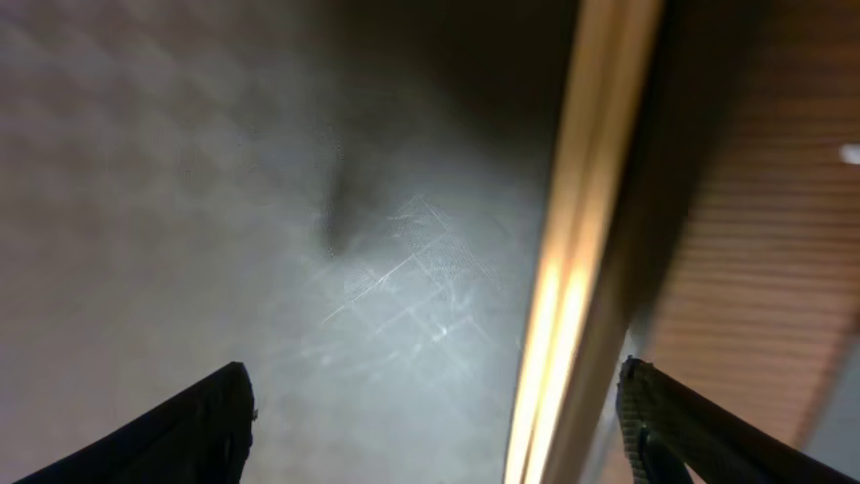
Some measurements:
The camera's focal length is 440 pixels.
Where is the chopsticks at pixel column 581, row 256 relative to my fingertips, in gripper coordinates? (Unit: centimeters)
4.0 centimeters to the right, 2.1 centimeters up, 2.8 centimeters forward.

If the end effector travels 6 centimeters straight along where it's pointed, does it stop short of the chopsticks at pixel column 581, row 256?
no

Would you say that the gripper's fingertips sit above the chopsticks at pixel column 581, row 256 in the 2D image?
No.

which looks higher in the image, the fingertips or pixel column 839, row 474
The fingertips.

